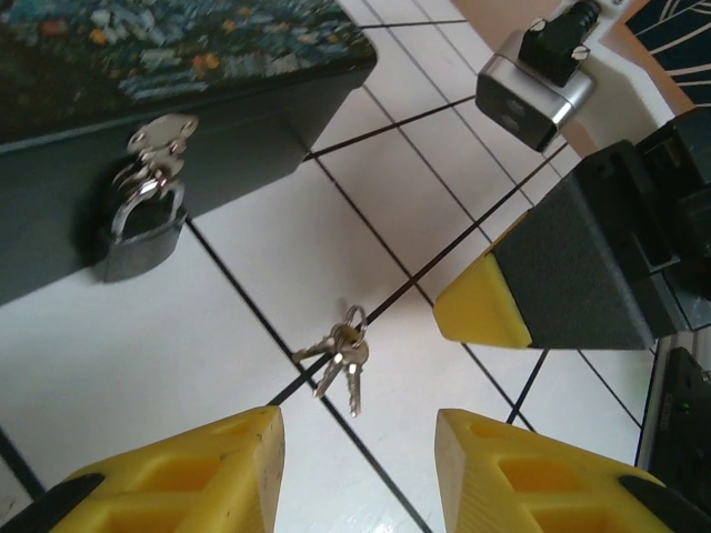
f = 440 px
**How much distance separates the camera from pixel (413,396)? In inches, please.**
I'd say 9.0 in.

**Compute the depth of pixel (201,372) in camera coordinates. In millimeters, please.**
It's 178 mm away.

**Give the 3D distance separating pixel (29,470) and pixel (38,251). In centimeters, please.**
I get 6.9 cm.

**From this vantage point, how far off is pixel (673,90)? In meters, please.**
That's 0.515 m.

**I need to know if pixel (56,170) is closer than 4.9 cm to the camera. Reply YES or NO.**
NO

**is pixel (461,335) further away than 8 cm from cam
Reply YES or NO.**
YES

